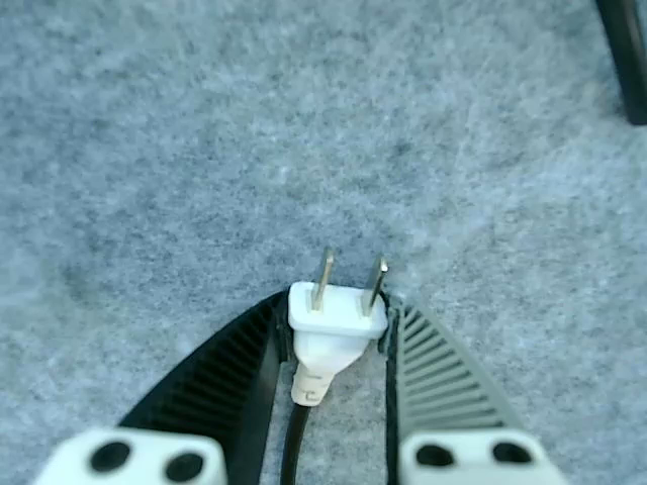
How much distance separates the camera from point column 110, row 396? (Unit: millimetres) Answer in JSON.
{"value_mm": 129}
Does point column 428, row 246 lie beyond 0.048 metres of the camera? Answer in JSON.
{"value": true}
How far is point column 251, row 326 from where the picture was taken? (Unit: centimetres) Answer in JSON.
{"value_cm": 10.7}
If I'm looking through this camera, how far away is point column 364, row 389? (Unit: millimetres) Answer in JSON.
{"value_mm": 133}
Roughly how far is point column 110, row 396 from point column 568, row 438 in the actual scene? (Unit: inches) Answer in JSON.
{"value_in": 5.6}
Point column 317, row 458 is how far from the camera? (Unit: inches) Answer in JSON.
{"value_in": 6.0}
